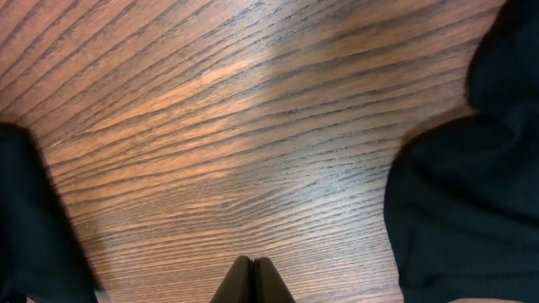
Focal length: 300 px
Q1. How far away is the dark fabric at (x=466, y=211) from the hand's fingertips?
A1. 112 mm

